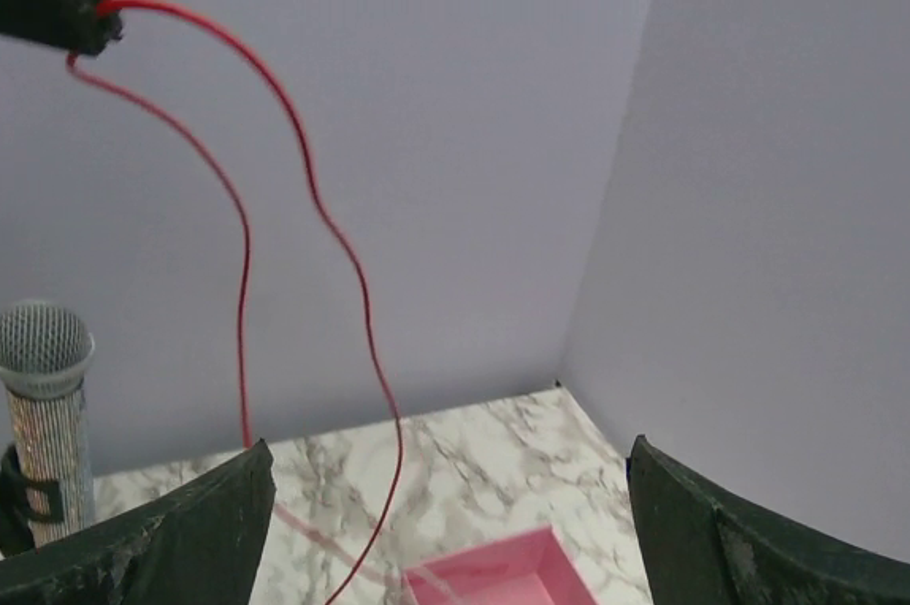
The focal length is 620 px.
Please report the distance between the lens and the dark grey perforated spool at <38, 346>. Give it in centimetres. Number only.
33.7
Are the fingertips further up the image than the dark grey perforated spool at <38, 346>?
no
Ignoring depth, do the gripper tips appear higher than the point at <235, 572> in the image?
yes
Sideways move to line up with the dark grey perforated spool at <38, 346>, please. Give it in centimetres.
left by 23.1
